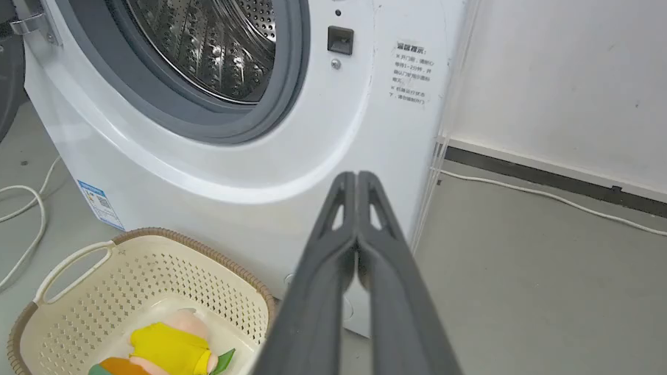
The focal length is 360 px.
Between the basket located at [173, 240] and point [36, 158], the nearer to the camera turns out to be the basket located at [173, 240].
The photo places point [230, 131] at a depth of 16.9 in.
Point [437, 40] sits 9.8 in from the camera.
The photo places point [26, 148] at a depth of 39.1 in.
distance from point [36, 158] to the basket located at [173, 240] is roughly 27.1 in
Point [106, 261] and point [437, 40] are 21.9 in apart.
The scene depth at point [582, 87] is 27.4 in.
In camera coordinates, point [106, 261] has a depth of 21.7 in.
